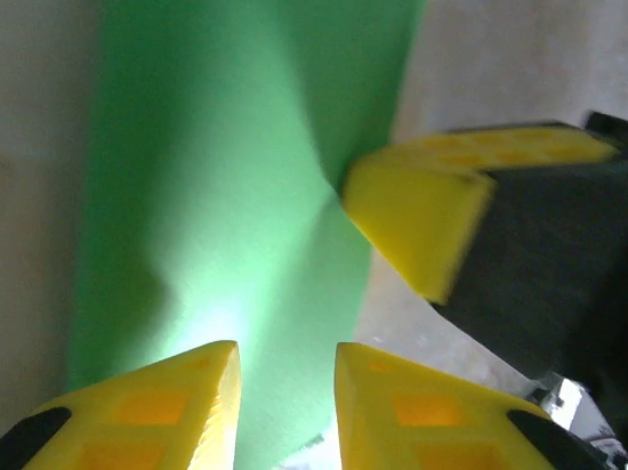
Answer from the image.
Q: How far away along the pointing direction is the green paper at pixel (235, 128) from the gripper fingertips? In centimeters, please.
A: Close to 2.5 cm.
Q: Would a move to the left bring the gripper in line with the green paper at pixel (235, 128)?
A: Yes.
